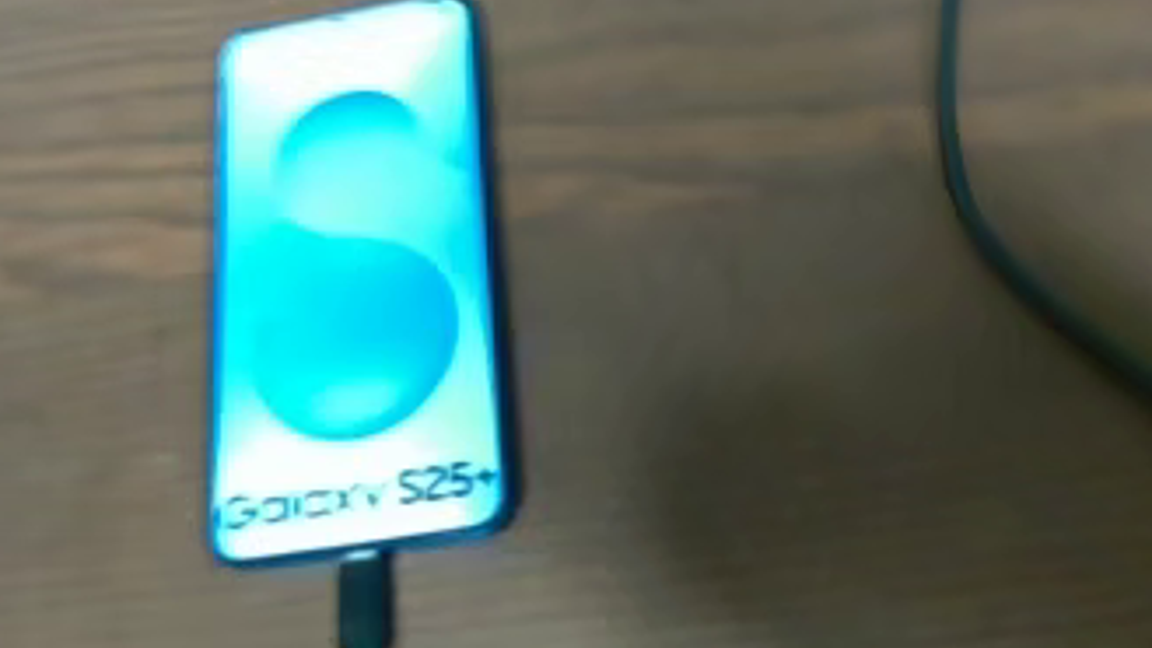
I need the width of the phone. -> It's about 3.0 inches across.
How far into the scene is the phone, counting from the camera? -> 11.0 inches, roughly.
